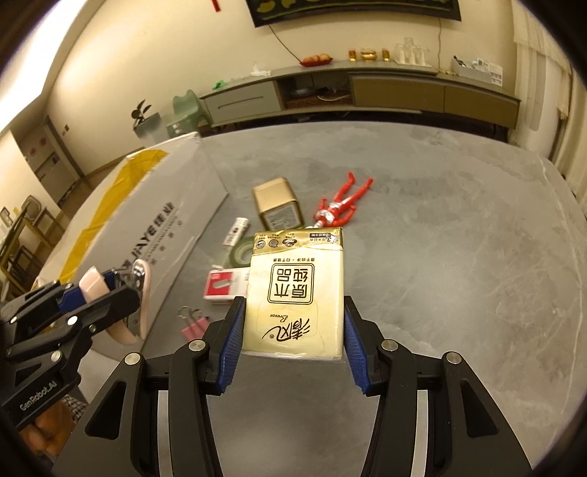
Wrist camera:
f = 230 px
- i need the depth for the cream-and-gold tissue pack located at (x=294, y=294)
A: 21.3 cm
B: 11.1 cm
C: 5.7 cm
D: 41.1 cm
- B
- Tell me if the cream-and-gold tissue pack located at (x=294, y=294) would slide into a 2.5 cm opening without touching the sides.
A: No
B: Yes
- A
